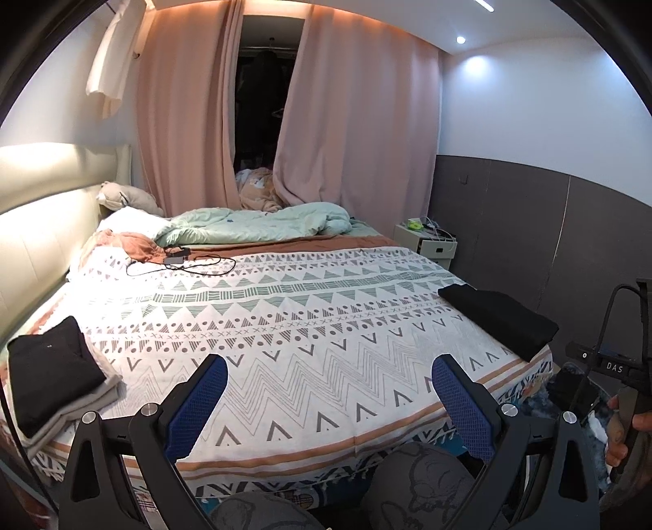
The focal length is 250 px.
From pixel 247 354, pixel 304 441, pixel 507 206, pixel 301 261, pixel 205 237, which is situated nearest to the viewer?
pixel 304 441

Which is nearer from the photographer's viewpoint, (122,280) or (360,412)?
(360,412)

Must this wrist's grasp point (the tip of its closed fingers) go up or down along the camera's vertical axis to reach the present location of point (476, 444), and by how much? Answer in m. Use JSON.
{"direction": "down", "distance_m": 0.023}

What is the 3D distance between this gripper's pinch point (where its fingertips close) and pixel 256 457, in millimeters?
306

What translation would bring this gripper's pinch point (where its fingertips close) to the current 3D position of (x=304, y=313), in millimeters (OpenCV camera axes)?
(-63, 51, 573)

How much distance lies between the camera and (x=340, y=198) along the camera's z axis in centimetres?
192.9

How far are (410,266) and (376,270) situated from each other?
201mm

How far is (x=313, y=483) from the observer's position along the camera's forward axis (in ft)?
1.149

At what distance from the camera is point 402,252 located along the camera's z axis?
1.278 m

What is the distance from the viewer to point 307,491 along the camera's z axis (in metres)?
0.359

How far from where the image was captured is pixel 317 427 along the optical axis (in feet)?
1.215

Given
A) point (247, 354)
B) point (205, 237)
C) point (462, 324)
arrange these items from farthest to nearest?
point (205, 237)
point (462, 324)
point (247, 354)

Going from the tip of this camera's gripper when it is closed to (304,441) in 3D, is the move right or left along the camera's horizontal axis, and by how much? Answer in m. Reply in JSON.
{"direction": "left", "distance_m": 0.035}

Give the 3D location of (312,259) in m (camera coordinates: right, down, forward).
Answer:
(-0.061, -0.102, 1.101)

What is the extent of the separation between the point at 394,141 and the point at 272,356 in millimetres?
2013

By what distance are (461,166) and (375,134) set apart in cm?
81.6

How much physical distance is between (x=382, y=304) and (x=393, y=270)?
309 millimetres

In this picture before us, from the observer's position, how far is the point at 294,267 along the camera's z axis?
1016mm

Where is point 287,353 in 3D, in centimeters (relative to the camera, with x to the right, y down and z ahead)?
(-8.8, 15.6, 53.7)

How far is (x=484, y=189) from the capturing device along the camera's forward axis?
1630mm

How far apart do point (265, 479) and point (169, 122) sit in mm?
2039

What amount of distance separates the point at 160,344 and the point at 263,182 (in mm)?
1528

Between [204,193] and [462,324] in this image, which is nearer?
[462,324]

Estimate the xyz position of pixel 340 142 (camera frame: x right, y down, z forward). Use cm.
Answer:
(10.4, -107.1, 170.2)

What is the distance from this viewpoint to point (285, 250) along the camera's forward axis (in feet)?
3.933

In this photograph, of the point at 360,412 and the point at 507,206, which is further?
the point at 507,206

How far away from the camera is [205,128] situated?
1385mm
